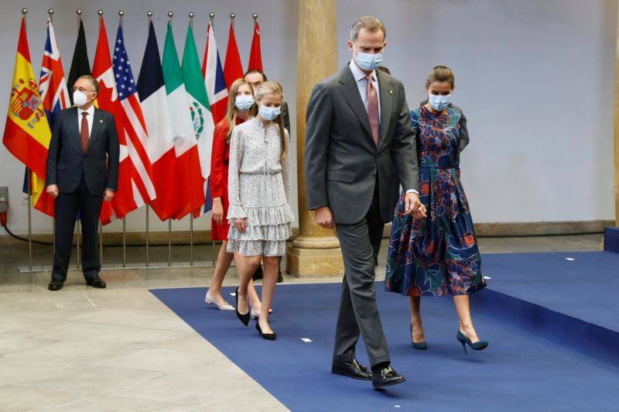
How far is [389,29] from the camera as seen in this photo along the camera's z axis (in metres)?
11.4

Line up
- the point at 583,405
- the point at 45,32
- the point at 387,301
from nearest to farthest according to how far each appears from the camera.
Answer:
the point at 583,405 → the point at 387,301 → the point at 45,32

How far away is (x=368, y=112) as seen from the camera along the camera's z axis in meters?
4.74

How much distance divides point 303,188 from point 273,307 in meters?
1.79

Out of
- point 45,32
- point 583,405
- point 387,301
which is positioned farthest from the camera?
point 45,32

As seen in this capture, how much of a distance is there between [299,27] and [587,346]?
4115 millimetres

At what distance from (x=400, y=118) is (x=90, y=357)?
83.9 inches

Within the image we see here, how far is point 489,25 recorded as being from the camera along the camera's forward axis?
1162 cm

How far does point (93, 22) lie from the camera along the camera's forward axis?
10438 mm

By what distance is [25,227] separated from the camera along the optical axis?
10.4m

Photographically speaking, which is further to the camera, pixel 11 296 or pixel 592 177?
pixel 592 177

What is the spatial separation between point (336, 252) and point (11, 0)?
14.4ft

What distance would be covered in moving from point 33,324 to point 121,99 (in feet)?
9.64

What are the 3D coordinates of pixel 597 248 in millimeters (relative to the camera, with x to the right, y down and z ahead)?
(2999, 439, 10469)

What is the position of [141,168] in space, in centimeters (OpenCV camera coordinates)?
(-147, -33, 877)

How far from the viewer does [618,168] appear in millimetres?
9523

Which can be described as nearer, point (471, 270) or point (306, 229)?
point (471, 270)

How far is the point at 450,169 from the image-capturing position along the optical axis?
568 cm

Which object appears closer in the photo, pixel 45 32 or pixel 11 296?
pixel 11 296

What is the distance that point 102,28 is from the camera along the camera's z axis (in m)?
8.85

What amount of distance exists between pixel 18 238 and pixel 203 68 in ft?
9.63

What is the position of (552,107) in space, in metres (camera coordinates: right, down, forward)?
(2.87, -1.16, 11.85)

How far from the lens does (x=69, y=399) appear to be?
15.0ft
